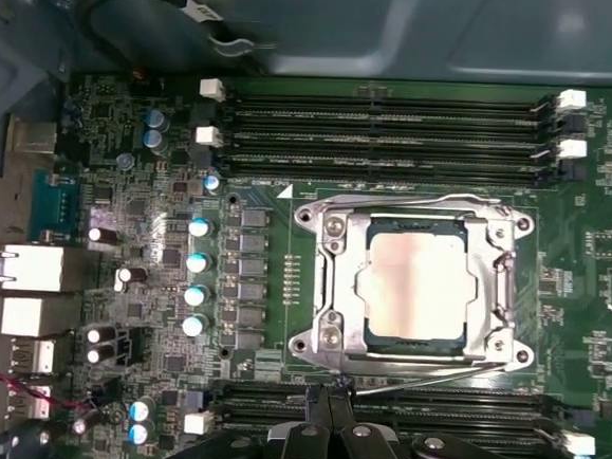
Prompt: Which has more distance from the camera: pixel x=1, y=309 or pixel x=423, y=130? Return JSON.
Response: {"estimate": "pixel x=423, y=130"}

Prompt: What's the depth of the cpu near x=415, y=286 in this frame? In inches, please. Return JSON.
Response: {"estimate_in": 6.9}

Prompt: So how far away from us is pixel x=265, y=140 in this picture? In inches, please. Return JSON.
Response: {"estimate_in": 7.3}

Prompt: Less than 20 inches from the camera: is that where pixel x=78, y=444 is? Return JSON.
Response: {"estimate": true}

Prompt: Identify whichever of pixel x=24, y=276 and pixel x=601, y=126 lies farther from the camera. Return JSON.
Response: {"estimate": "pixel x=601, y=126"}

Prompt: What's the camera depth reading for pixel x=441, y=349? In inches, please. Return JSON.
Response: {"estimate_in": 6.9}

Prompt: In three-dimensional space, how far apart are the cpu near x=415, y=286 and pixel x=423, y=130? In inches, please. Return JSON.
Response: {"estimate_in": 2.7}

